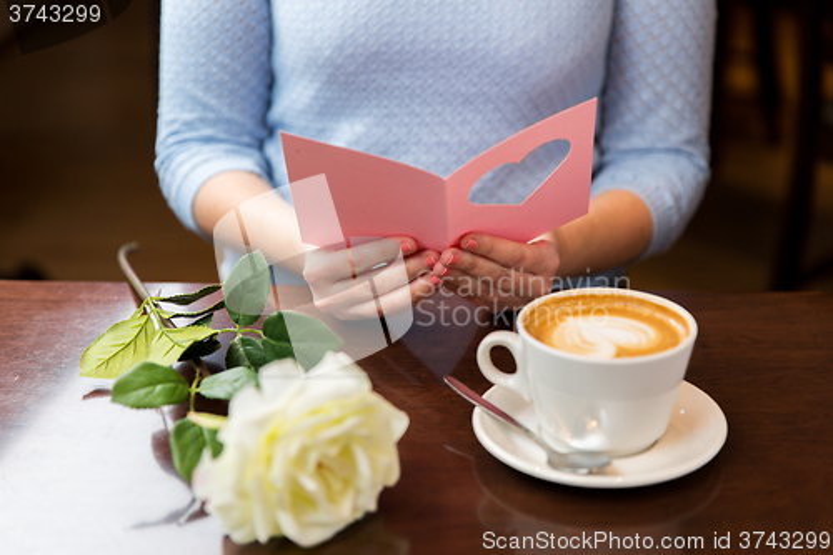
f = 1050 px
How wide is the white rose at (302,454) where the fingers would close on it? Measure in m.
0.104 m wide.
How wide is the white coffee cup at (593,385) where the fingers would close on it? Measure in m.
0.095 m wide.
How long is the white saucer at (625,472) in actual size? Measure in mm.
147 mm, roughly.
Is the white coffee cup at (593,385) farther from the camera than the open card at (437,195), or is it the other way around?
The open card, it's more distant.
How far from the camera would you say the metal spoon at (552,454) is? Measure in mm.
Close to 617 mm.
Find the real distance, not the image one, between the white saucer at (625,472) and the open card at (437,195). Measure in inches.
About 9.2 in, straight-line.
